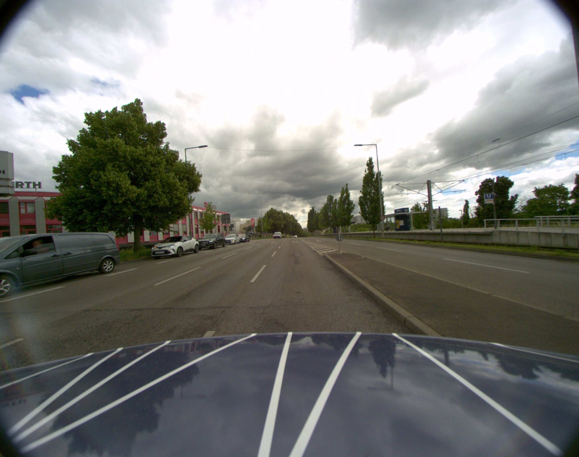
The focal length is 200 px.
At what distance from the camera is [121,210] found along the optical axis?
12916mm

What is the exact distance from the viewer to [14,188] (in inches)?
620

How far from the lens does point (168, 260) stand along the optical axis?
43.6 feet

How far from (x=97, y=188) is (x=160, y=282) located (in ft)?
31.9

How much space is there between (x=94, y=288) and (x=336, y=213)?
38.7 m

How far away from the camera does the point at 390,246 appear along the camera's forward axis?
16588 mm

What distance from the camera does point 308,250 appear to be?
639 inches

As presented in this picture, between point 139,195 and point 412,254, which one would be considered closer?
point 412,254

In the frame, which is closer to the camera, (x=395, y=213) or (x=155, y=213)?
(x=155, y=213)

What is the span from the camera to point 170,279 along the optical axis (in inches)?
296

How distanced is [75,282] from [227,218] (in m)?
29.2

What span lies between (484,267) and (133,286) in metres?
12.5

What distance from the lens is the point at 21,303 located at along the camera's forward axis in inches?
212

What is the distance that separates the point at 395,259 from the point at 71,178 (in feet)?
71.0

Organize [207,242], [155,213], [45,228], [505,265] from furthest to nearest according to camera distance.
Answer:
[45,228]
[207,242]
[155,213]
[505,265]

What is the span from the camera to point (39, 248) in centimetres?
696

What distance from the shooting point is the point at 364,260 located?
378 inches

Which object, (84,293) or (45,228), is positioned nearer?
(84,293)

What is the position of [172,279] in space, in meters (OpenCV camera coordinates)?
(-4.37, 1.81, 7.50)

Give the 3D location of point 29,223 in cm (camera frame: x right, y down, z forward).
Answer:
(-3164, -83, 2467)

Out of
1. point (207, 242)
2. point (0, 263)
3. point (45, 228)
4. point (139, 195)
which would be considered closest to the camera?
point (0, 263)

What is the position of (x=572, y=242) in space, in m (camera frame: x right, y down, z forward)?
(16.94, 0.71, 12.22)

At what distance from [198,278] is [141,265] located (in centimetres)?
661
